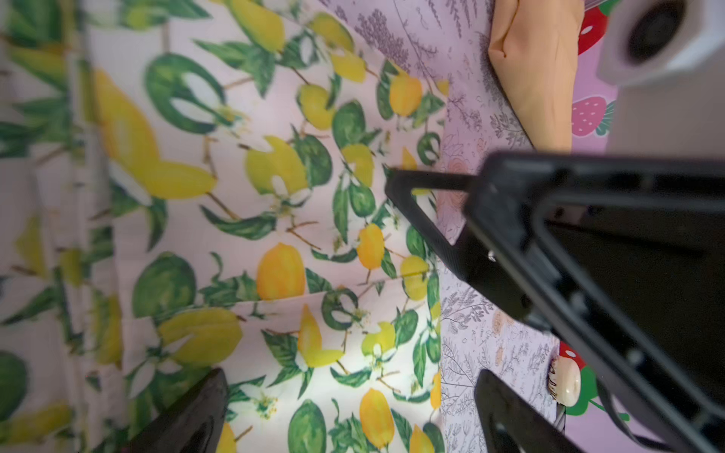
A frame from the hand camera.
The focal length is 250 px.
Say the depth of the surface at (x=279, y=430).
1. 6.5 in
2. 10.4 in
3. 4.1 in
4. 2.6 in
3
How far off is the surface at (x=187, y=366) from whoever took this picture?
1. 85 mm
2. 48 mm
1
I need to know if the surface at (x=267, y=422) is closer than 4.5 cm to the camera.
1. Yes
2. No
2
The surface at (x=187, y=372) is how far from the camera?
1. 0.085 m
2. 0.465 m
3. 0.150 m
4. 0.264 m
1
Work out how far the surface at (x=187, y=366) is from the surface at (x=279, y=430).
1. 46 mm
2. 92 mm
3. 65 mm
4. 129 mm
1
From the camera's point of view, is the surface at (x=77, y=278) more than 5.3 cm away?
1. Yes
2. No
1
